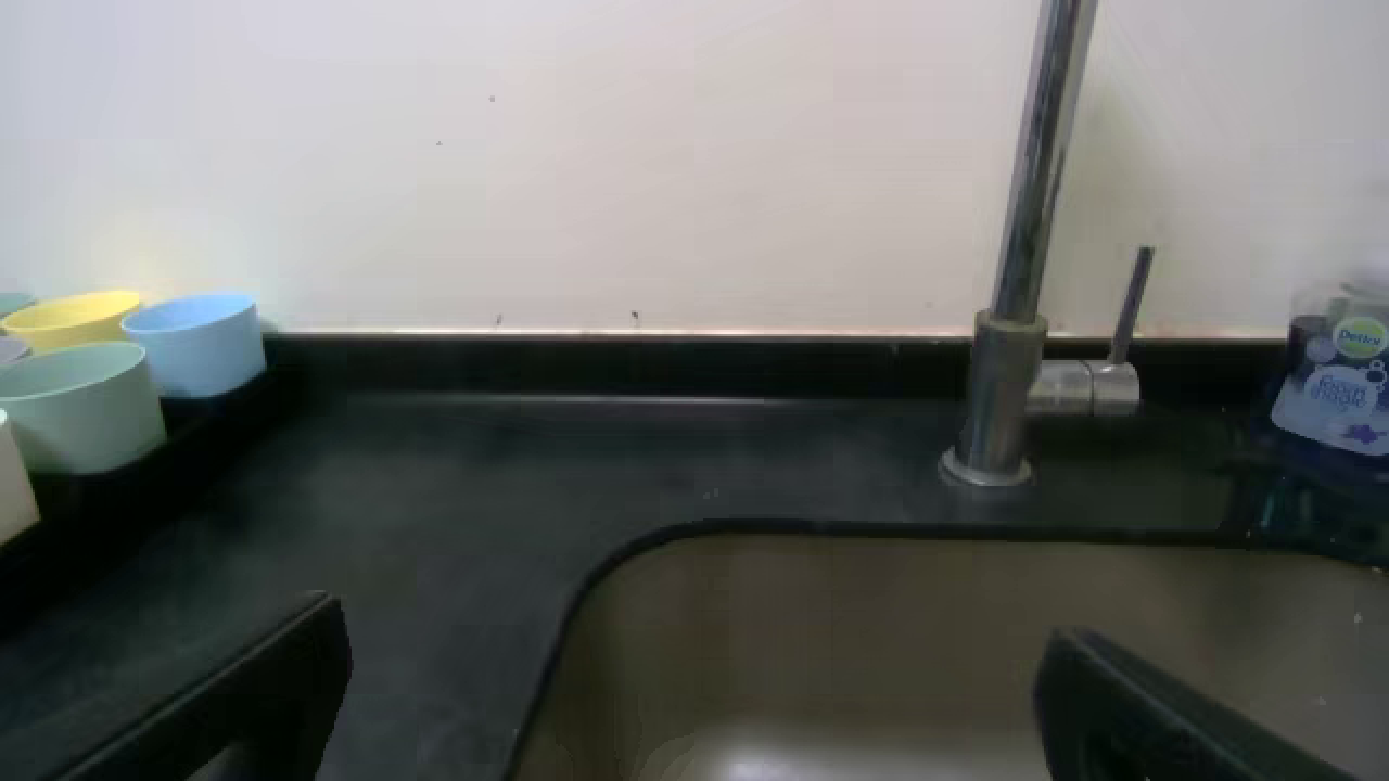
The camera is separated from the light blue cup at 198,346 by 440 mm.
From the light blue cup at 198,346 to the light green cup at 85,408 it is 82 mm.
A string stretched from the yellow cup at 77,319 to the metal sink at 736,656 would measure 496 mm.
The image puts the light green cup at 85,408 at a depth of 369 mm.
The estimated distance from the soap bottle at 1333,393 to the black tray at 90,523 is 665 mm.
